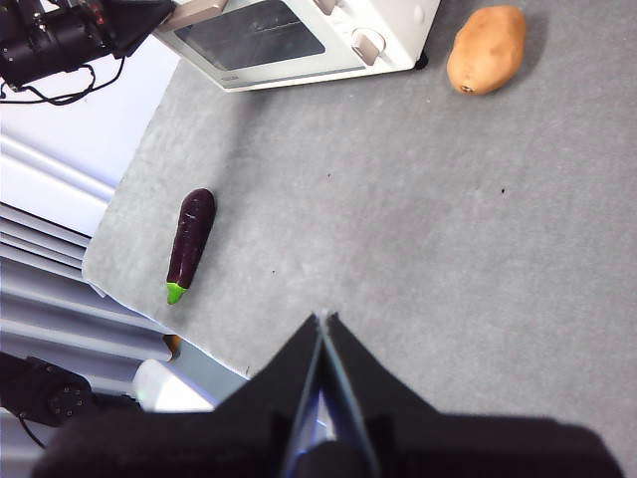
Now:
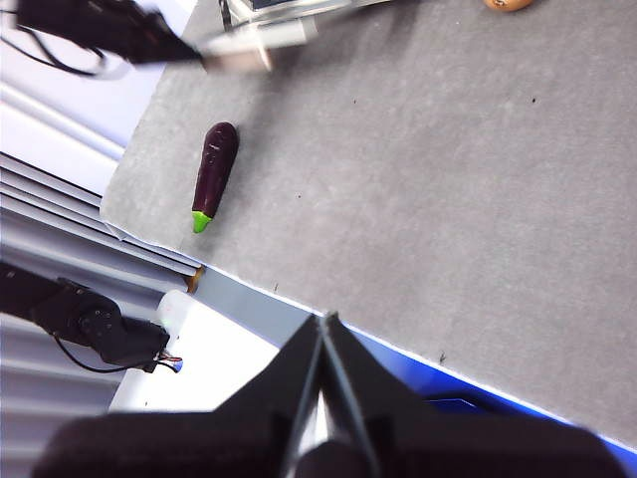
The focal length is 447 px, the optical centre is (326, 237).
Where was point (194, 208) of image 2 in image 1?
[169, 279]
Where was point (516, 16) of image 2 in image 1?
[485, 99]
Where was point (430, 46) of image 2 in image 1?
[402, 123]
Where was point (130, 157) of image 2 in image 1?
[113, 213]
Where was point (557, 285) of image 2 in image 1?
[527, 398]
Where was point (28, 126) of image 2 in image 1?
[18, 172]
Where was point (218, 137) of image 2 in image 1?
[194, 206]
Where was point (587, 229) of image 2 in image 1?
[557, 338]
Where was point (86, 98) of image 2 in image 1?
[77, 142]
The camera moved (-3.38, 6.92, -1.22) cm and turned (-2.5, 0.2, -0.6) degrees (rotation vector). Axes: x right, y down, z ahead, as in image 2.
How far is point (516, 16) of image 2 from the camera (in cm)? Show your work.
In image 1: (485, 99)
Lens distortion: small
Corrected for the turn = (485, 99) rotated by (2.5, -0.2, 0.6) degrees = (487, 79)
Shift in y = 79 - 16 = 63 px
Pixels from centre = 79 - 237 = -158 px
Depth = (focal length * move down - pixels from centre * move ahead) / shift = (447 * 6.92 - (-158) * (-1.22)) / 63 = (3093.24 - 192.76) / 63 = 2900.48 / 63 = 46.0 cm
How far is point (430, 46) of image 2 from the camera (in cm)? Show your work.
In image 1: (402, 123)
Lens distortion: small
Corrected for the turn = (402, 123) rotated by (2.5, -0.2, 0.6) degrees = (403, 103)
Shift in y = 103 - 46 = 57 px
Pixels from centre = 103 - 237 = -134 px
Depth = (focal length * move down - pixels from centre * move ahead) / shift = (447 * 6.92 - (-134) * (-1.22)) / 57 = (3093.24 - 163.48) / 57 = 2929.76 / 57 = 51.4 cm
